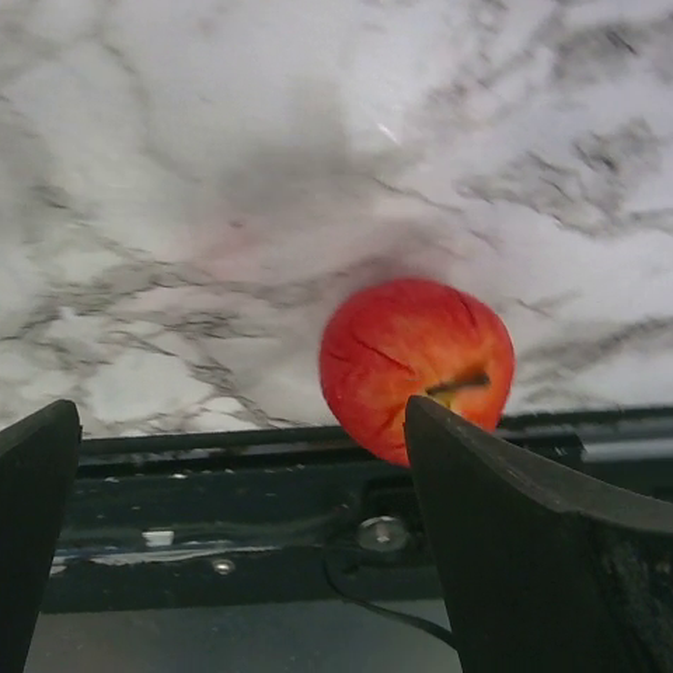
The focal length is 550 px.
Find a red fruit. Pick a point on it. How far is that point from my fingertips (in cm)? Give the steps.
Where the fingertips would meet: pixel (240, 412), depth ≈ 14.9 cm
Red fruit: pixel (407, 337), depth ≈ 19.1 cm
Ahead = object depth - fingertip depth = 19.1 - 14.9 = 4.2 cm
Right of the fingertips ≈ 5.6 cm
Down from the fingertips ≈ -2.0 cm
Straight-line distance = √(ahead² + right² + down²) = √(4.2² + 5.6² + (-2.0)²) = 7.3 cm
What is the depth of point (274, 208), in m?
0.203
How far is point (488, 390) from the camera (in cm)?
19.4
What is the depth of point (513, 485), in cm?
8.5
